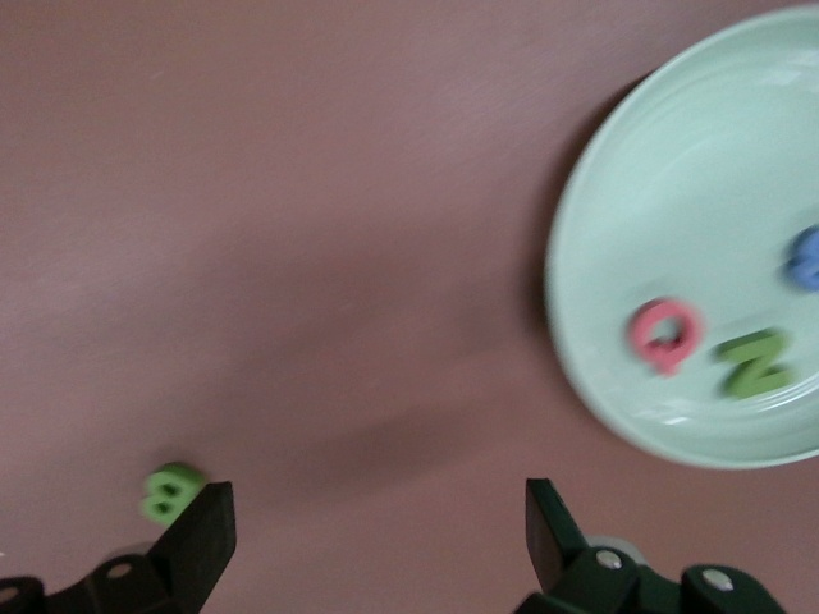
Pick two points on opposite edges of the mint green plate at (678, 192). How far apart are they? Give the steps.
Physical size ~ 18.0 cm
Opposite edges: (681, 53), (681, 462)
Size in the image = 462 - 53 = 409 px
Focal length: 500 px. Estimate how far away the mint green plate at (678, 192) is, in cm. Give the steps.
Distance = focal length * physical size / size in the image = 500 * 18.0 / 409 = 22.0 cm
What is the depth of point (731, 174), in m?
0.225
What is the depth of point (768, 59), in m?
0.208
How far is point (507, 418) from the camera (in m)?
0.257
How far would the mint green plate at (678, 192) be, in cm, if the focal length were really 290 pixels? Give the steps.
Distance = focal length * physical size / size in the image = 290 * 18.0 / 409 = 12.8 cm
